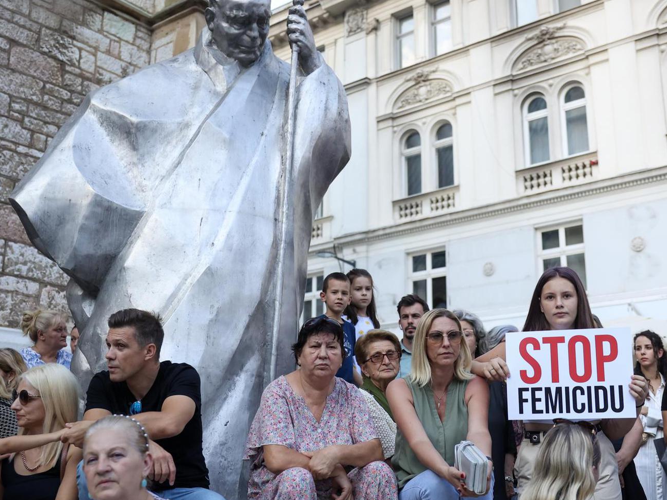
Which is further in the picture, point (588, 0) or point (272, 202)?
point (588, 0)

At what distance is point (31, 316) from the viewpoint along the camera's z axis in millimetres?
5064

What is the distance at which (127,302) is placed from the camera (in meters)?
3.41

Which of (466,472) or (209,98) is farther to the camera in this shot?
(209,98)

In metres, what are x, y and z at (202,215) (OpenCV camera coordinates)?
(-0.60, -0.16, 3.56)

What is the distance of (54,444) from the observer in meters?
3.13

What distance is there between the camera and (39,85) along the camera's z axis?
8038mm

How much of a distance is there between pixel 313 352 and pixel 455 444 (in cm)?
73

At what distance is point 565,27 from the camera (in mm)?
17536

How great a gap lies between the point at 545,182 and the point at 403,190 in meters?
4.01

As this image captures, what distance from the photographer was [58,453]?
312cm

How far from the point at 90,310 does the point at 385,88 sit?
58.8 ft

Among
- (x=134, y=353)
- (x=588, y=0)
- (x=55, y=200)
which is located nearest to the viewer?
(x=134, y=353)

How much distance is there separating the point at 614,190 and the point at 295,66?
13.5 metres

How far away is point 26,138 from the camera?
7891mm

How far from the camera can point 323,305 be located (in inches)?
847

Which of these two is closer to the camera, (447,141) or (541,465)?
(541,465)

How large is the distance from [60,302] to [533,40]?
13.6 m

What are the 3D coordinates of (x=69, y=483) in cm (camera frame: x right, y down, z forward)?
(-98, 87, 288)

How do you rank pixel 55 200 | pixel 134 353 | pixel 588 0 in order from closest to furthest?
1. pixel 134 353
2. pixel 55 200
3. pixel 588 0

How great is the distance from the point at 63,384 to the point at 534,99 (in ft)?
54.2

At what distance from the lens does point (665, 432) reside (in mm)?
4018

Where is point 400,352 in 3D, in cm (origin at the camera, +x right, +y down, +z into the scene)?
(38, 59, 449)
